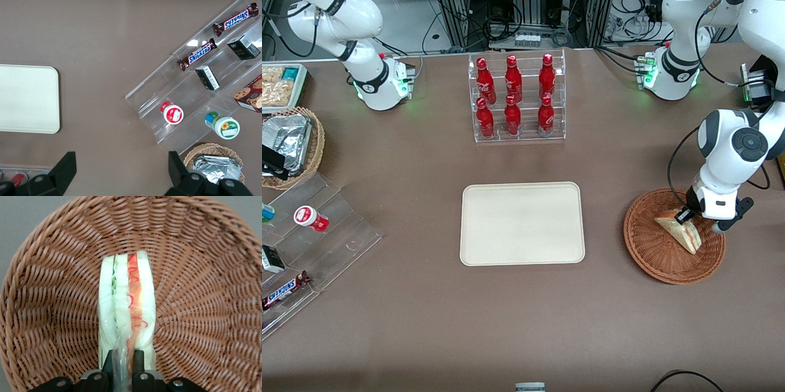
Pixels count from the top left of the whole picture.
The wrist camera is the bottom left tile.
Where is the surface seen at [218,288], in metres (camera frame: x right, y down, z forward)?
(0.108, -0.007, 0.246)

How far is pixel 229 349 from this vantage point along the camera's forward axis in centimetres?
24.8

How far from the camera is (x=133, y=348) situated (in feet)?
0.48

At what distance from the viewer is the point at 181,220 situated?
8.67 inches

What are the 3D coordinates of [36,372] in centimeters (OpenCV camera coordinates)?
(-10.1, 8.5, 22.3)

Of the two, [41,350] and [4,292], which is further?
[41,350]

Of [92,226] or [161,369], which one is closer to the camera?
[92,226]

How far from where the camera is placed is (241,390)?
0.22m

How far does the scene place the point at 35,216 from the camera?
0.814 ft

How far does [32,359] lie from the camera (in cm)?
22.4

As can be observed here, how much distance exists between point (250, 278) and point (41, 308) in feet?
0.77

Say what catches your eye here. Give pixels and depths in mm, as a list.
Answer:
- basket [219, 289]: 246 mm
- sandwich [127, 304]: 163 mm

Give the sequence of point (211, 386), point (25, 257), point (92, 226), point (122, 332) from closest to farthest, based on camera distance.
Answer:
point (122, 332) → point (25, 257) → point (92, 226) → point (211, 386)

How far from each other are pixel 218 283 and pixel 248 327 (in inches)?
2.48

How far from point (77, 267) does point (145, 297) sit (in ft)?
0.36

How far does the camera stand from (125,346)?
14.5 cm

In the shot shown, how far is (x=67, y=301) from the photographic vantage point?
0.24 meters

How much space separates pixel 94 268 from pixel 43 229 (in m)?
0.07
